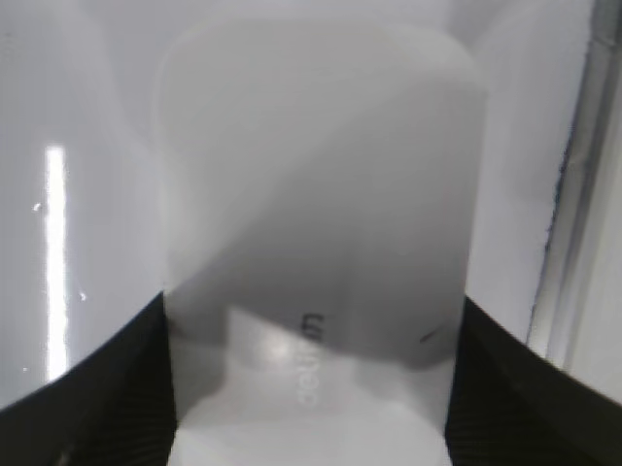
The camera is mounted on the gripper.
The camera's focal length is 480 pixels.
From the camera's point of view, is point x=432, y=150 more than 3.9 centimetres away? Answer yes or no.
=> yes
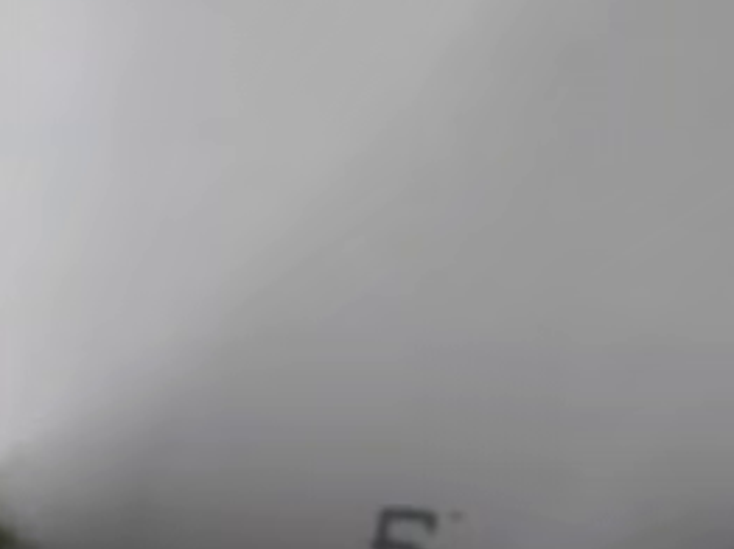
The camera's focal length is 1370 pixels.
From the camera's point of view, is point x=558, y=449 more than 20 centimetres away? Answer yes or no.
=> no
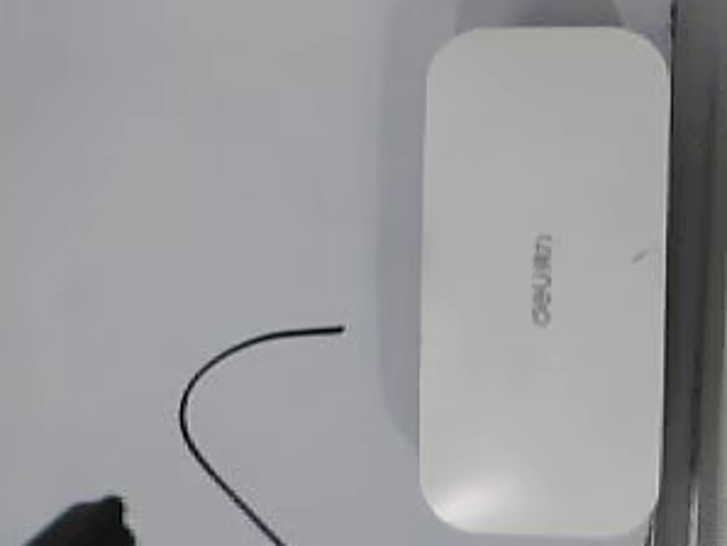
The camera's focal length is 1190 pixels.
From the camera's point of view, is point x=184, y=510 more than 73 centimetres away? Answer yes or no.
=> no
